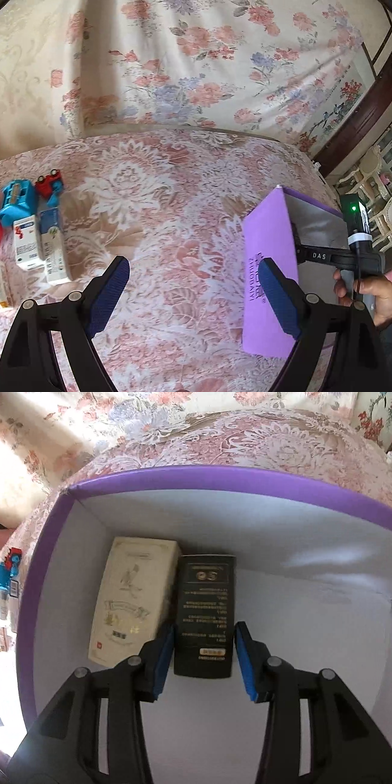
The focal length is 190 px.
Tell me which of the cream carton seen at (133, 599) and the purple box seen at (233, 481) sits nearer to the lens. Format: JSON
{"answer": "purple box"}

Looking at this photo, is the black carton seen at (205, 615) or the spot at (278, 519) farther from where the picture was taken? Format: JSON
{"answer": "black carton seen at (205, 615)"}

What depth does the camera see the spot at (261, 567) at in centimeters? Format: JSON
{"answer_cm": 14.3}

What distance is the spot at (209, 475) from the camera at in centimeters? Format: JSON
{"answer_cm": 6.3}

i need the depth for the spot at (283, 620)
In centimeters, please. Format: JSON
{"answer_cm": 14.4}

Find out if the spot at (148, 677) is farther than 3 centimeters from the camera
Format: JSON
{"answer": true}

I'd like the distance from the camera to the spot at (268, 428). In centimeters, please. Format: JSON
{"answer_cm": 20.4}

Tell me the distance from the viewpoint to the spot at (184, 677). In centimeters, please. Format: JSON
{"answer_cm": 15.0}

